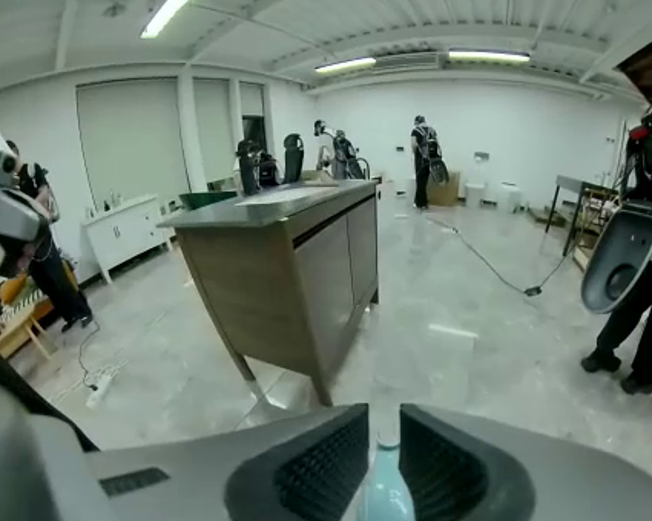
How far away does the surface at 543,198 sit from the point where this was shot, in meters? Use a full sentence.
The surface at 543,198 lies at roughly 3.178 m from the camera.

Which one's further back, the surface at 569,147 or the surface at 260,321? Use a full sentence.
For the surface at 569,147 versus the surface at 260,321, the deeper object is the surface at 569,147.

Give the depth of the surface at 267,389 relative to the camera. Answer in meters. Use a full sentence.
The picture puts the surface at 267,389 at a depth of 0.958 m.

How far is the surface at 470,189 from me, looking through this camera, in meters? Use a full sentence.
The surface at 470,189 lies at roughly 3.751 m from the camera.

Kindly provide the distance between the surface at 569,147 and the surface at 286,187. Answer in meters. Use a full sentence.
Between the surface at 569,147 and the surface at 286,187, the distance is 5.044 m.

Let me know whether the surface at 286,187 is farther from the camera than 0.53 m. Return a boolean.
True

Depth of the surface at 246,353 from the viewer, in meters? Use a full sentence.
Measured from the camera, the surface at 246,353 is 0.900 m away.

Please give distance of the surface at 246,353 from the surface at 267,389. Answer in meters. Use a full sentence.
In the real scene, the surface at 246,353 and the surface at 267,389 are separated by 0.215 m, point to point.

